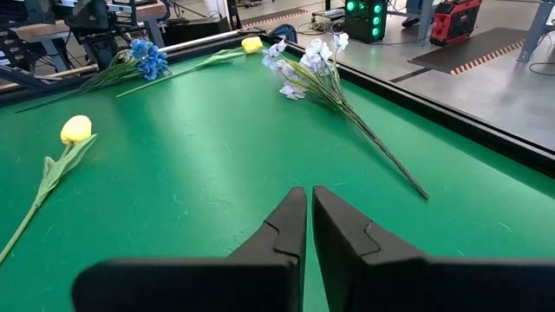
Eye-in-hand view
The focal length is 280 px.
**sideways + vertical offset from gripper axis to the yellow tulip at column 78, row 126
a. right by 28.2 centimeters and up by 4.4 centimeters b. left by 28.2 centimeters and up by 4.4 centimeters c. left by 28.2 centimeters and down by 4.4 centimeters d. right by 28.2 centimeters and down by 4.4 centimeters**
c

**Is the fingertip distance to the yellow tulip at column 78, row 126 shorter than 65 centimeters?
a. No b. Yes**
b

